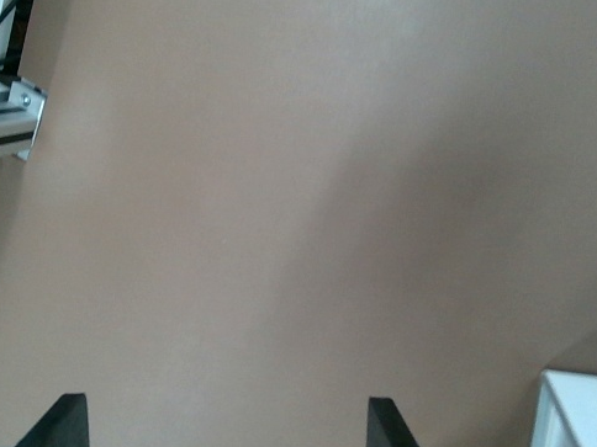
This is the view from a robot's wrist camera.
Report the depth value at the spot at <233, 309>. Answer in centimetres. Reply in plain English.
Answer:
Somewhere near 50.9 cm.
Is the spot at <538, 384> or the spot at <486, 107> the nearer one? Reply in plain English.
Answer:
Closer: the spot at <486, 107>
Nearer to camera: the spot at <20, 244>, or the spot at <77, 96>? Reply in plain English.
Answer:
The spot at <77, 96>, by the look of it.
